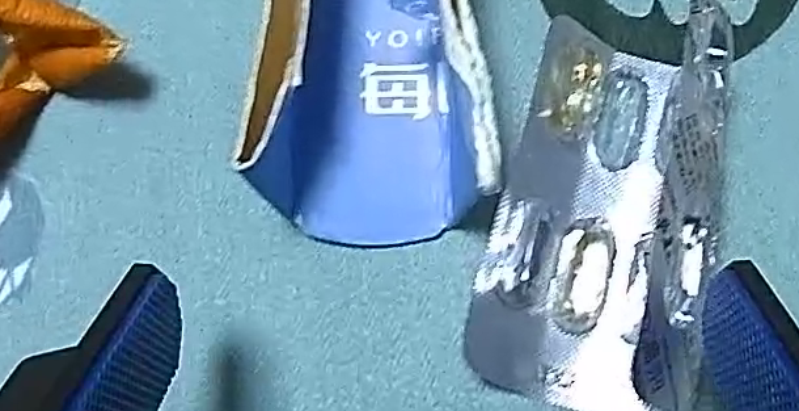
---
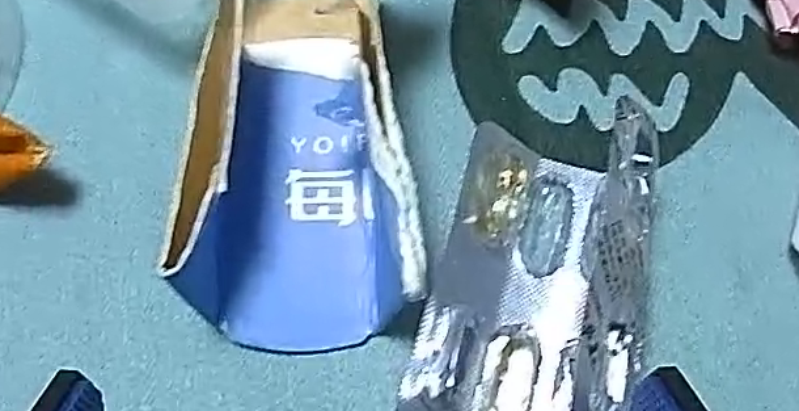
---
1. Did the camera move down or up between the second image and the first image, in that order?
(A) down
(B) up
A
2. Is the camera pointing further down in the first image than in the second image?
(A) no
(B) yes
B
